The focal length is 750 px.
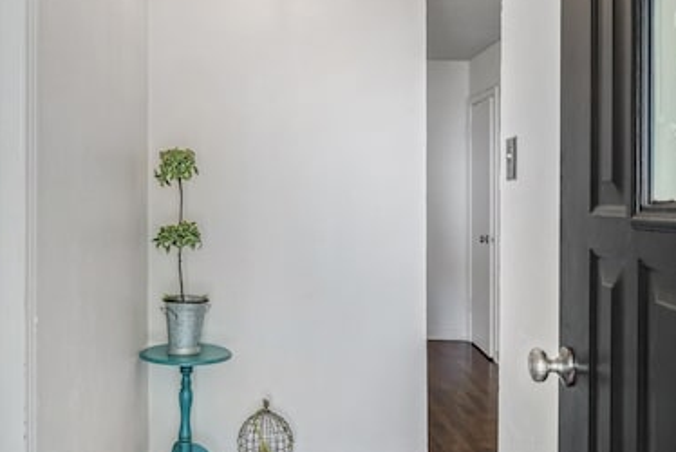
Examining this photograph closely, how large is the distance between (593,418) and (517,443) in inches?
25.4

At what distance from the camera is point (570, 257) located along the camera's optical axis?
1.14 metres

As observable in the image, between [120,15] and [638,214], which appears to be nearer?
[638,214]

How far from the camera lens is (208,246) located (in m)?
3.27

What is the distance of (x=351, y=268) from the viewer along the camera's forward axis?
332cm

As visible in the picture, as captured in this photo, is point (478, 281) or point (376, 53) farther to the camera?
point (478, 281)

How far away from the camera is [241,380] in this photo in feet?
10.8

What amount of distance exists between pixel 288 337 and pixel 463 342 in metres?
3.56

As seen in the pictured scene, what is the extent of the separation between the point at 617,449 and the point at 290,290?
2425 mm

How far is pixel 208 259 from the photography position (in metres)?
3.27

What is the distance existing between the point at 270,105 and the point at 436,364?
10.0 feet

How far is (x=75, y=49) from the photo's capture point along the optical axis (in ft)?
6.59

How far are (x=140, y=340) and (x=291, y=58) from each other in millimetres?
1369

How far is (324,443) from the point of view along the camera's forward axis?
10.9ft

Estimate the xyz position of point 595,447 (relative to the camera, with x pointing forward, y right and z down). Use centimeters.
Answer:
(102, 33, 29)

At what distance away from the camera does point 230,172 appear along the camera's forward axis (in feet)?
10.7

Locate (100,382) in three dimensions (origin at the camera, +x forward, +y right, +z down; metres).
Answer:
(2.36, -0.76, 0.50)

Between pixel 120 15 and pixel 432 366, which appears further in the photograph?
pixel 432 366

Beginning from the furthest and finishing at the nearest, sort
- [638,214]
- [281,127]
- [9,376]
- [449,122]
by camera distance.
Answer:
[449,122]
[281,127]
[9,376]
[638,214]

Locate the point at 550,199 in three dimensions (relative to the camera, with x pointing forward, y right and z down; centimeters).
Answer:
(138, 38, -5)

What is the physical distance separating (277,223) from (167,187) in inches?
19.9

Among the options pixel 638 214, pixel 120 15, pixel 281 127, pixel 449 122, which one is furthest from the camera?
pixel 449 122

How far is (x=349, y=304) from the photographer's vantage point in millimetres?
3333
